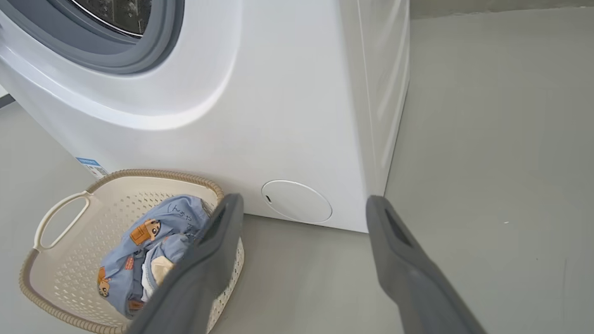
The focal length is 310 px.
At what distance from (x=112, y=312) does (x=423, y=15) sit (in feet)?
3.065

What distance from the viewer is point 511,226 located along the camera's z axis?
43.3cm

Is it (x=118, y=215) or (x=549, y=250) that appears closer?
(x=549, y=250)

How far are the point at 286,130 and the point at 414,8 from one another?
0.687 metres

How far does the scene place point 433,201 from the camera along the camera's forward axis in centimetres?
49.1

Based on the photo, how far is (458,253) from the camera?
1.415 feet

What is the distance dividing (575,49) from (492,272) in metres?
0.536

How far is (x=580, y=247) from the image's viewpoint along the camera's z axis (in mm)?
392

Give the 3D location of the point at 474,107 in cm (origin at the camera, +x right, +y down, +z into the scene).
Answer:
(34.0, -11.4, 58.9)

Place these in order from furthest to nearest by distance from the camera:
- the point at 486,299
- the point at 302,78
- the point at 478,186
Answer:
1. the point at 478,186
2. the point at 486,299
3. the point at 302,78

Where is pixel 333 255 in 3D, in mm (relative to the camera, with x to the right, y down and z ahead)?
(55, 133, 477)

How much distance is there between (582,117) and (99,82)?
756mm

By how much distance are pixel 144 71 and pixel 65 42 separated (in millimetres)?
114

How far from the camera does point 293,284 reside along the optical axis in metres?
0.465

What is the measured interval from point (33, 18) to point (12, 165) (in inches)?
29.88

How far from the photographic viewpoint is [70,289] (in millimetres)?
449

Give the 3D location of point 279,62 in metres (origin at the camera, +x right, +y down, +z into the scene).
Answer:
(-0.016, -0.094, 0.275)

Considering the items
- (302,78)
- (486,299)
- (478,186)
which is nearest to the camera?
(302,78)

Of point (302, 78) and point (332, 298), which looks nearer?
point (302, 78)

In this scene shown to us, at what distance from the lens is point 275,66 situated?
27.9cm

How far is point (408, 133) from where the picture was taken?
23.39 inches

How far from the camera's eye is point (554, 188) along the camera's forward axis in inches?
17.67

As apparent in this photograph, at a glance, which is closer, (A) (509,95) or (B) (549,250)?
(B) (549,250)
